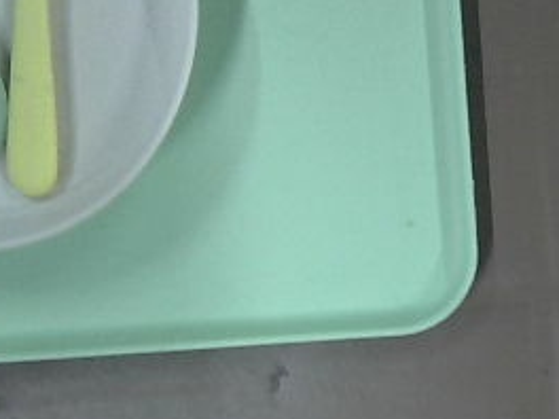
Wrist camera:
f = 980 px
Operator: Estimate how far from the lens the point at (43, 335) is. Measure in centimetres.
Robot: 43.6
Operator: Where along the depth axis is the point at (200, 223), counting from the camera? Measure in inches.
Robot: 16.6
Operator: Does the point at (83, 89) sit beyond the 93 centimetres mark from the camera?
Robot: Nope.
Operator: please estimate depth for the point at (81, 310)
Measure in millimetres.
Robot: 433
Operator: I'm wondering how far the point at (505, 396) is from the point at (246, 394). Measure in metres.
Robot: 0.111
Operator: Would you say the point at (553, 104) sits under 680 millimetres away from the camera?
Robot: Yep.
